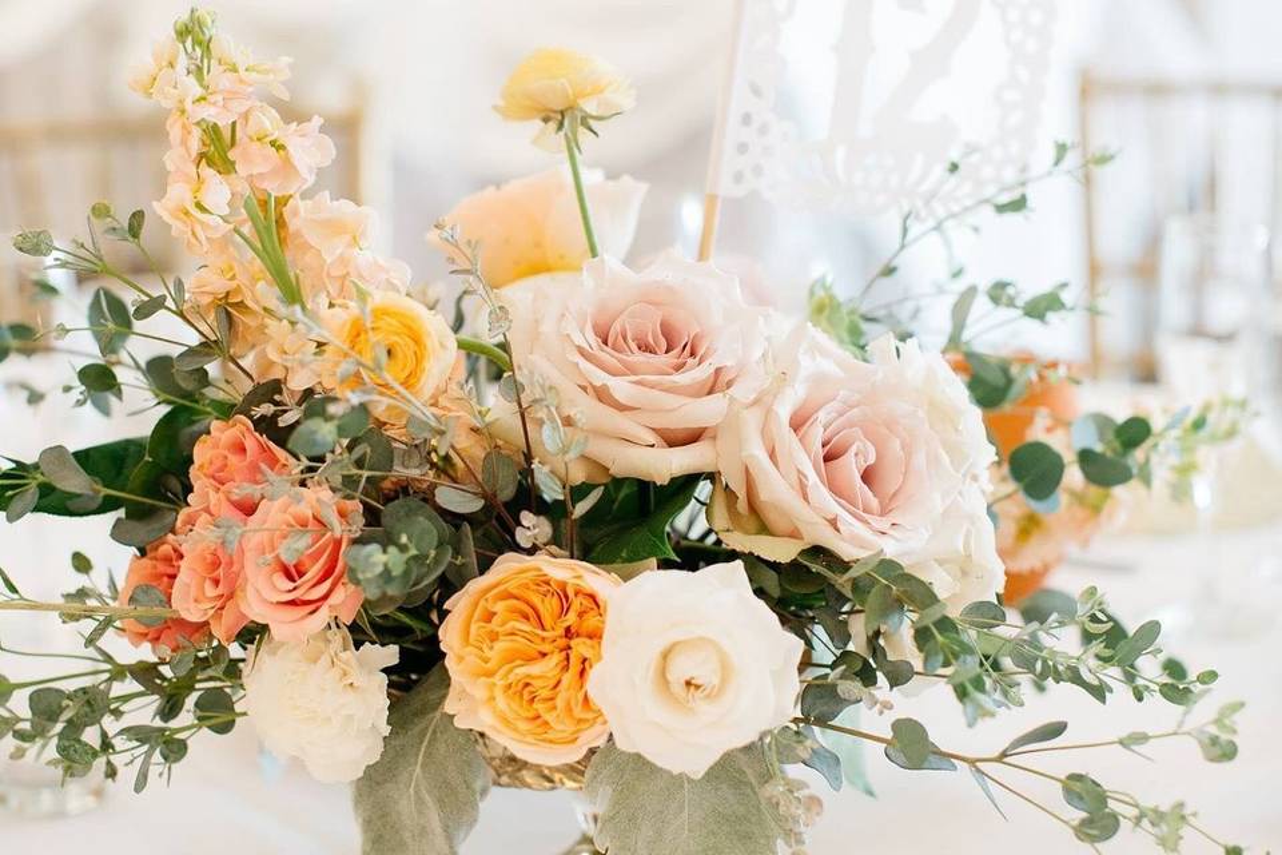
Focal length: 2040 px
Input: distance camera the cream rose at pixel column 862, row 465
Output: 30 inches
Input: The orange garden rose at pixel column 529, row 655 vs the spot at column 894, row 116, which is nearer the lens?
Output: the orange garden rose at pixel column 529, row 655
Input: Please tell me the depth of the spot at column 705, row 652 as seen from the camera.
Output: 28 inches
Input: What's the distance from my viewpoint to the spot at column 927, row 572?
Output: 30 inches
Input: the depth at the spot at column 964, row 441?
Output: 31 inches
